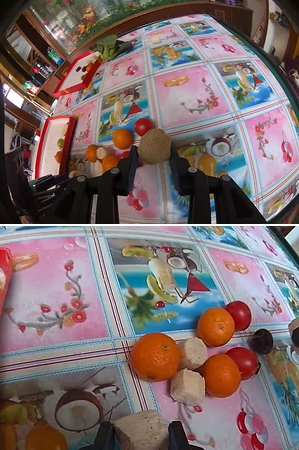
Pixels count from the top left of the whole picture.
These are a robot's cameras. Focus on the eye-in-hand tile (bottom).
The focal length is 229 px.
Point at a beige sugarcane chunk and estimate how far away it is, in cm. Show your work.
Position in the image: (142, 438)
Opposite edges: (120, 443), (167, 427)
Size in the image = √((167 − 120)² + (443 − 427)²) = 50 px
True size ≈ 2.7 cm
Distance = focal length × true size / size in the image = 229 × 2.7 / 50 = 12.4 cm
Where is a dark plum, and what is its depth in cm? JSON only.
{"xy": [260, 340], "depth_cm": 21.9}
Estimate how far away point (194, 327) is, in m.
0.21
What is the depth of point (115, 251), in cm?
21.9
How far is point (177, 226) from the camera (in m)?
0.28
